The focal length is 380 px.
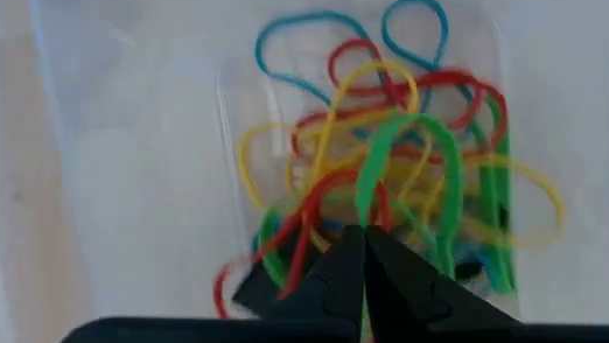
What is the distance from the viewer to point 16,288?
19.7 cm

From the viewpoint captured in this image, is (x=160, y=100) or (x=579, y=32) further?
(x=160, y=100)

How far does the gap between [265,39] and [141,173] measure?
83 millimetres

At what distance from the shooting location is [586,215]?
0.473 feet

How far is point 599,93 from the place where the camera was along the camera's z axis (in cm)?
14.0

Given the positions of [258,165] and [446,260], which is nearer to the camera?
[446,260]

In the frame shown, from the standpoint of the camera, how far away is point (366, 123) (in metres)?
0.148

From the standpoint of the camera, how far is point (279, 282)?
14.6cm

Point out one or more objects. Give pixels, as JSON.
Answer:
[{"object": "green rubber band", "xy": [410, 163]}]

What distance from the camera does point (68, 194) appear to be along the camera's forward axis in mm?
187

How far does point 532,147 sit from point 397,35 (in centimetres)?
7.0

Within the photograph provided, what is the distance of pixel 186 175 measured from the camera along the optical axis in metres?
0.175

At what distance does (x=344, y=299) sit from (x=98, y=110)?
0.533ft

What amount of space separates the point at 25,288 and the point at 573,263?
0.841ft

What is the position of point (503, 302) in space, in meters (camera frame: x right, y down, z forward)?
(0.083, 0.055, 0.152)

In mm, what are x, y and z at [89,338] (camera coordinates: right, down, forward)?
(-20, 16, 37)

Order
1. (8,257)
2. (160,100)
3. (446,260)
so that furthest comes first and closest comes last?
1. (8,257)
2. (160,100)
3. (446,260)

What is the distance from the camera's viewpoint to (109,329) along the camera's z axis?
0.036m
